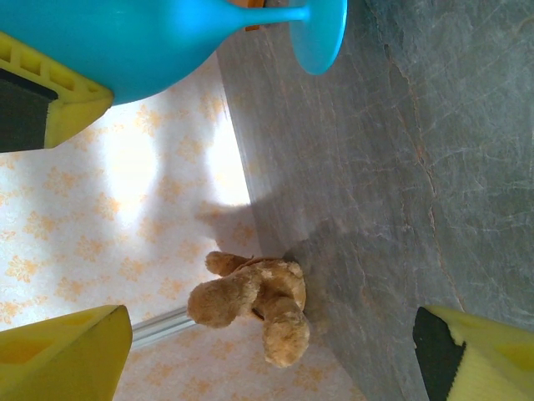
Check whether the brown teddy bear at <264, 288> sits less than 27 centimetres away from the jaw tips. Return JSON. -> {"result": false}
